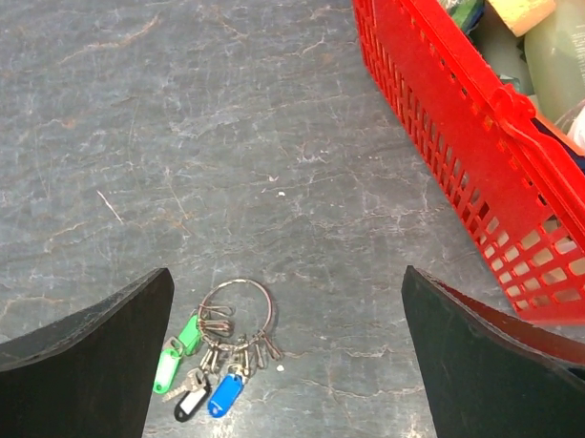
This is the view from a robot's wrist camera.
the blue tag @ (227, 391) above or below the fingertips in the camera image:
below
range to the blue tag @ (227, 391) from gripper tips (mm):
327
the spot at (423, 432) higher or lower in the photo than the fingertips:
lower
